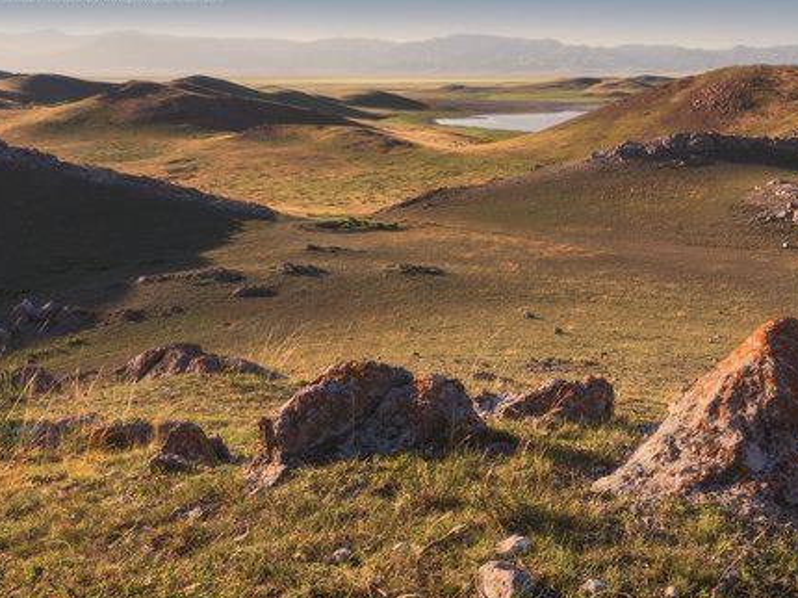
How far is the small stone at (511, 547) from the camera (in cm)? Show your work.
Endpoints: (495, 549), (531, 542)
Physical size ≈ 30.1 cm
Apparent size = √((531 − 495)² + (549 − 542)²) = 37 px
Focal length ≈ 790 px
Depth = focal length × physical size ÷ apparent size = 790 × 30.1 ÷ 37 = 642.7 cm
